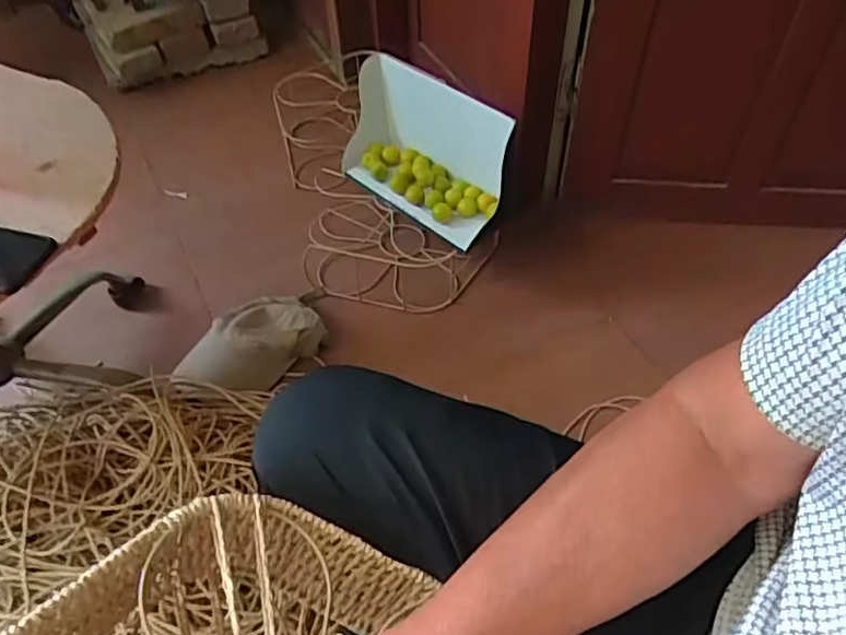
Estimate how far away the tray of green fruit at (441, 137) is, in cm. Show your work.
Endpoints: (359, 115), (502, 189)
Actual span ≈ 26.0 cm
Span in pixels = √((502 - 359)² + (189 - 115)²) = 161 px
Focal length ≈ 650 px
Distance from the camera = focal length · actual span / span in pixels = 650 · 26.0 / 161 = 105.0 cm
